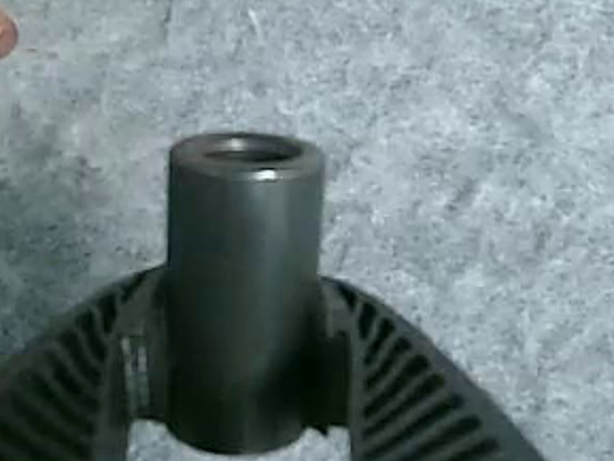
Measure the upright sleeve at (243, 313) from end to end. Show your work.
Actual size ≈ 3.9 cm
Opposite edges: (242, 453), (246, 133)
Apparent size = √((246 - 242)² + (453 - 133)²) = 320 px
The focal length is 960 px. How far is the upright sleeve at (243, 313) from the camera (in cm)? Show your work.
Depth = focal length · actual size / apparent size = 960 · 3.9 / 320 = 11.7 cm
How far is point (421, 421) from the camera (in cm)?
9.6
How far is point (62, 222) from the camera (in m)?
0.195
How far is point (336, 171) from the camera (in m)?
0.211
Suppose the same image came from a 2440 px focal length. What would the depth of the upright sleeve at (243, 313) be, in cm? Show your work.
Depth = focal length · actual size / apparent size = 2440 · 3.9 / 320 = 29.7 cm
